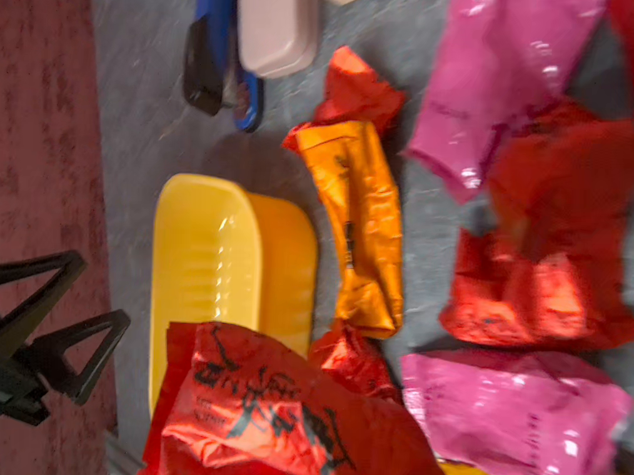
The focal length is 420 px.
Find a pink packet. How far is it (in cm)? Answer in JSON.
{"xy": [528, 415], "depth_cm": 17.7}
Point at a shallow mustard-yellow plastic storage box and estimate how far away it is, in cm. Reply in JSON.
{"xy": [236, 243], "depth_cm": 40.0}
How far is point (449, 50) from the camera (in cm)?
20.9
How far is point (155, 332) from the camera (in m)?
0.395
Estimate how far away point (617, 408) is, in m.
0.155
